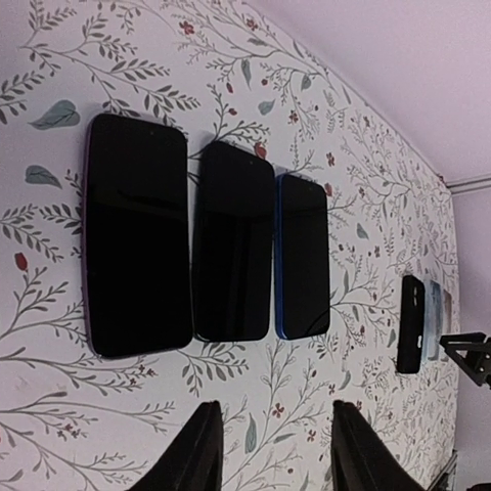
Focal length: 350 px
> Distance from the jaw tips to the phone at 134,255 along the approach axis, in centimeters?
around 10.9 centimeters
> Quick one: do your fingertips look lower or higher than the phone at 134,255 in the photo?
lower
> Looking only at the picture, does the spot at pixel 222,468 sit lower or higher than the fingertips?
lower
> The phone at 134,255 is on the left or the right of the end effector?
left
